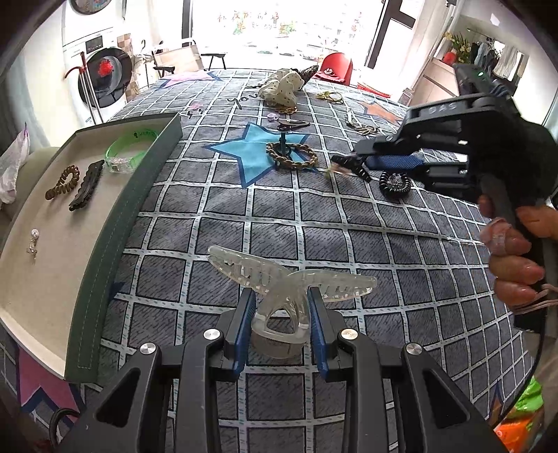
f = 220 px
### Who's farther from the camera here, the green-edged tray at pixel (115, 223) or the dark hair pin at pixel (292, 123)?
the dark hair pin

### ok so the point at (364, 63) and the dotted scrunchie at pixel (282, 87), which one is further away from the camera in this shot
the point at (364, 63)

### Does the point at (355, 262) fall at a range of less than 370 mm from the camera?
yep

### how far is it the dotted scrunchie at pixel (282, 87) to the point at (340, 168)
about 184 mm

